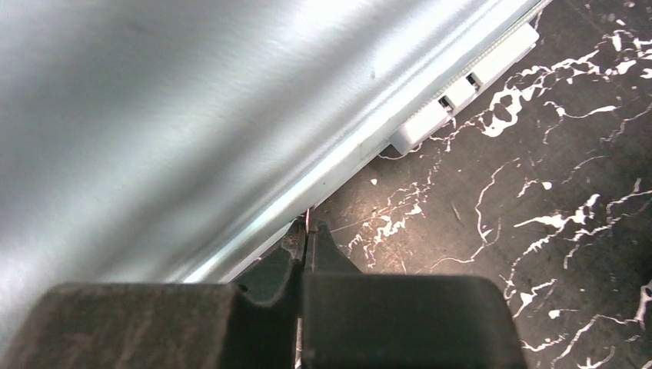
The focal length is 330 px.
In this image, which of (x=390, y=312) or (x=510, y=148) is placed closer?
(x=390, y=312)

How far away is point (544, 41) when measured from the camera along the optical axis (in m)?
0.255

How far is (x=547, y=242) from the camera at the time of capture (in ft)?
0.777

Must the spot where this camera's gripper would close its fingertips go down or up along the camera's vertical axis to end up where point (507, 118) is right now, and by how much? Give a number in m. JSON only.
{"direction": "up", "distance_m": 0.070}

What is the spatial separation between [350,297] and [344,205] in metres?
0.216

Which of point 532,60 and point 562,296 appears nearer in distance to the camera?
point 562,296

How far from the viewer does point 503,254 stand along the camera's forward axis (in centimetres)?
23.8

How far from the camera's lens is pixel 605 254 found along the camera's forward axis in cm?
23.3

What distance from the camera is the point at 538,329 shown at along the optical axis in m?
0.230

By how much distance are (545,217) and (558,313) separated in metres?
0.067

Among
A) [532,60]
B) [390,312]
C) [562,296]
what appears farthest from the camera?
[532,60]

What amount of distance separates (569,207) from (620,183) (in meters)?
0.041

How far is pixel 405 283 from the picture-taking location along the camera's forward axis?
3.4 cm

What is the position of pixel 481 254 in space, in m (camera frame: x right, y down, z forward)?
(0.111, 0.047, 0.238)

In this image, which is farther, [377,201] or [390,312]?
[377,201]

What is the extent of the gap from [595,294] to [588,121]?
0.411 ft

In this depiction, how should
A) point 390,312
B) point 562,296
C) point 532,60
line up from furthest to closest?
point 532,60 > point 562,296 > point 390,312

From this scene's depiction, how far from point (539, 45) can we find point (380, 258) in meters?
0.205

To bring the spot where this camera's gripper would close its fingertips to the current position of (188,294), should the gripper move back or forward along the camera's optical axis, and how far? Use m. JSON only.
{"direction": "back", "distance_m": 0.117}

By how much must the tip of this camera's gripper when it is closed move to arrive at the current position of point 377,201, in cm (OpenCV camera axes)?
(4.5, -0.7, 9.8)

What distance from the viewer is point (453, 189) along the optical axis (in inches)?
9.66

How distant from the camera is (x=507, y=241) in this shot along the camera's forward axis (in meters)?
0.238

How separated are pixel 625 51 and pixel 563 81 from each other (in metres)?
0.053

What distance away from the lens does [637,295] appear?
22.9 centimetres

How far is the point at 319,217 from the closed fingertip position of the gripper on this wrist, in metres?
0.100

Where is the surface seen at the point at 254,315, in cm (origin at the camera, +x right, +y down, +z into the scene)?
(-1.0, 1.7, 4.4)

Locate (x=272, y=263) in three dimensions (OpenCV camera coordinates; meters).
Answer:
(-0.015, 0.021, 0.094)
